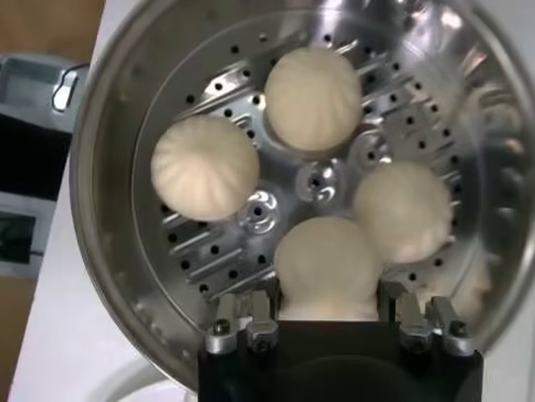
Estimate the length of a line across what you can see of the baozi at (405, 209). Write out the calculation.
Physical size ≈ 7.6 cm
Opposite edges: (376, 167), (435, 253)
Size in pixels = √((435 - 376)² + (253 - 167)²) = 104 px
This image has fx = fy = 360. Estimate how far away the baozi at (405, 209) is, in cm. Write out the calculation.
Depth = focal length · physical size / size in pixels = 360 · 7.6 / 104 = 26.3 cm
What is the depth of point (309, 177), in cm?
28.8
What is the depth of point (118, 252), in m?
0.230
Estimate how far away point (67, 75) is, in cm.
94.0
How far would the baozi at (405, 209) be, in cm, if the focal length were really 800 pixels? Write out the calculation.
Depth = focal length · physical size / size in pixels = 800 · 7.6 / 104 = 58.5 cm
